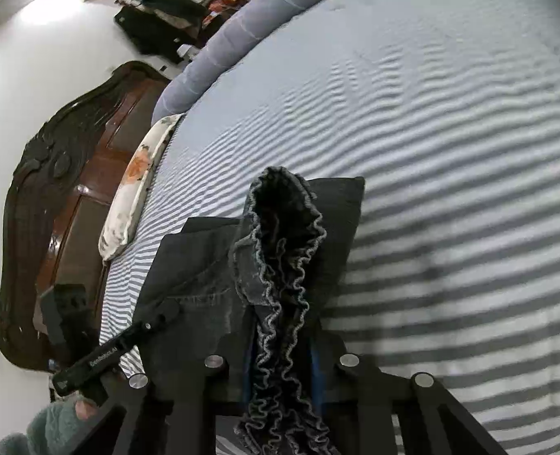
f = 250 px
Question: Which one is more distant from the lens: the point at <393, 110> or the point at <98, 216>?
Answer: the point at <98, 216>

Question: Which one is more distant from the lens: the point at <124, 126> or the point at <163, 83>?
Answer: the point at <163, 83>

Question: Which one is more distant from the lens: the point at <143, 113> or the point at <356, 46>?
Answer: the point at <143, 113>

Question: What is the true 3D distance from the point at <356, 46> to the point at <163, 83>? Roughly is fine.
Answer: 182 cm

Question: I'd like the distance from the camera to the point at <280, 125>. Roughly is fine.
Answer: 35 cm

